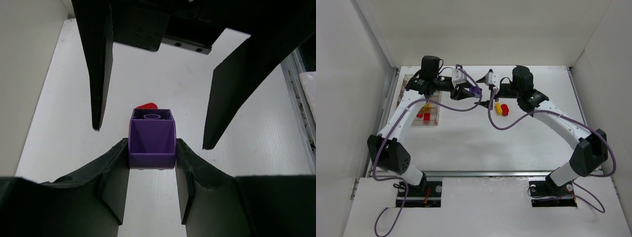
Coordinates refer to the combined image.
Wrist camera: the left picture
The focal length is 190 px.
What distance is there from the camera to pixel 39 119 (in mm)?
565

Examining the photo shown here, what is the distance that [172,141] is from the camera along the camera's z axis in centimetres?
14.1

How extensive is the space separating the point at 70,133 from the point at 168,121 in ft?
1.51

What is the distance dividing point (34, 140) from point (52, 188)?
1.949 ft

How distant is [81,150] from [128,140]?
0.40m

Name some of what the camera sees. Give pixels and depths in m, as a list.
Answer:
- white desk [69,133]: 0.524 m
- small hollow purple plastic brick [152,143]: 0.140 m

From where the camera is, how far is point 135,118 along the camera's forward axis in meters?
0.16

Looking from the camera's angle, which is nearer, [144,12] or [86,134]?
[144,12]

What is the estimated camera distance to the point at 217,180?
2.75 inches

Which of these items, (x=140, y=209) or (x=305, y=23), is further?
(x=140, y=209)

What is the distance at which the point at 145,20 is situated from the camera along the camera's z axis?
139 millimetres

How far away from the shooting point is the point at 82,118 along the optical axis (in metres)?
0.54

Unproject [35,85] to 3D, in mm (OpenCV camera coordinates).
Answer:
(-379, -110, 585)

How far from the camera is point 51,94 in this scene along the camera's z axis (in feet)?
1.96

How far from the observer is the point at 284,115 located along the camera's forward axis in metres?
0.43

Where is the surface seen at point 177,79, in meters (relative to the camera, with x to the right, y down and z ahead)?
(0.049, -0.113, 0.527)

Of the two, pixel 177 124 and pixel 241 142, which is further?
pixel 177 124

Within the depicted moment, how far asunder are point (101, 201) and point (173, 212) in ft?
1.18
